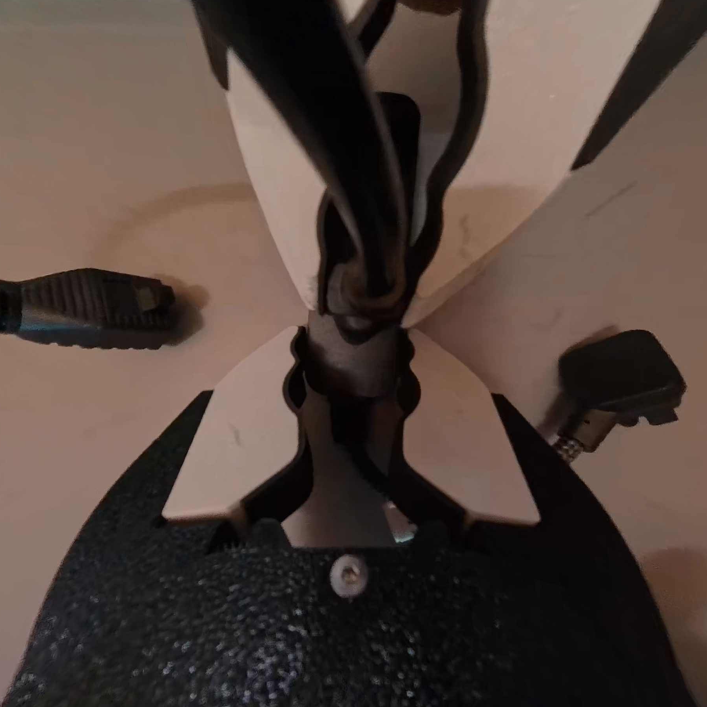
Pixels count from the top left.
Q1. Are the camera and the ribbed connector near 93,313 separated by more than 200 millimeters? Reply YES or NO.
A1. NO

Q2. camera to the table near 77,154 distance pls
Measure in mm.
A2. The depth is 152 millimeters.

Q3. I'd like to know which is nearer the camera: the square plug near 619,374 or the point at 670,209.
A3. The square plug near 619,374, by the look of it.

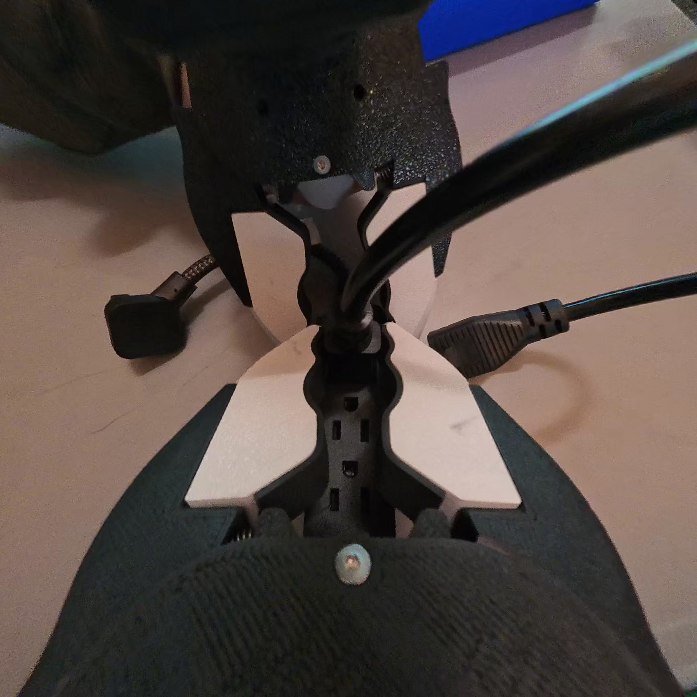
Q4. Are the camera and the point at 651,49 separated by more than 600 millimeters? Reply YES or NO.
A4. NO

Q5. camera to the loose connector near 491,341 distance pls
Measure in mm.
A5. The depth is 151 millimeters.

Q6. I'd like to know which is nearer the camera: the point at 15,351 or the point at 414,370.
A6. The point at 414,370, by the look of it.

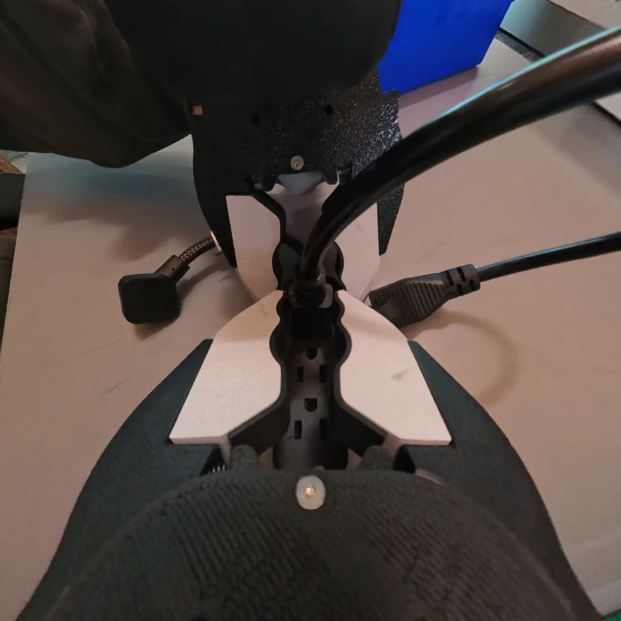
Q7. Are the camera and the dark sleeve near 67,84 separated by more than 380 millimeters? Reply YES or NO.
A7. NO

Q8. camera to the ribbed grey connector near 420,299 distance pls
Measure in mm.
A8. The depth is 161 millimeters.

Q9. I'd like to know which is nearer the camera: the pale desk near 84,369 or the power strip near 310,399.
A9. The power strip, by the look of it.

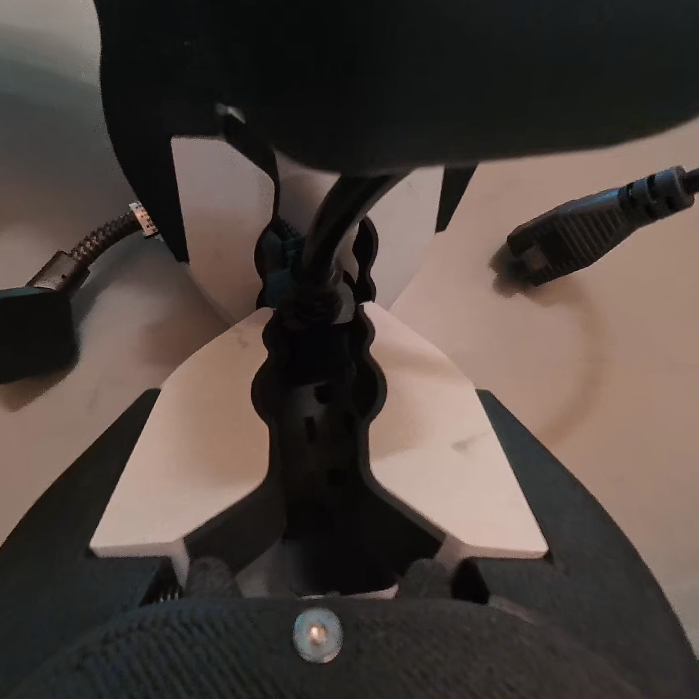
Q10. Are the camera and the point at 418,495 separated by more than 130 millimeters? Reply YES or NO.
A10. NO

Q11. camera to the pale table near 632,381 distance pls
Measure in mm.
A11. The depth is 205 millimeters.

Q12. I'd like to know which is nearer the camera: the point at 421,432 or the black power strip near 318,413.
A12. The point at 421,432, by the look of it.

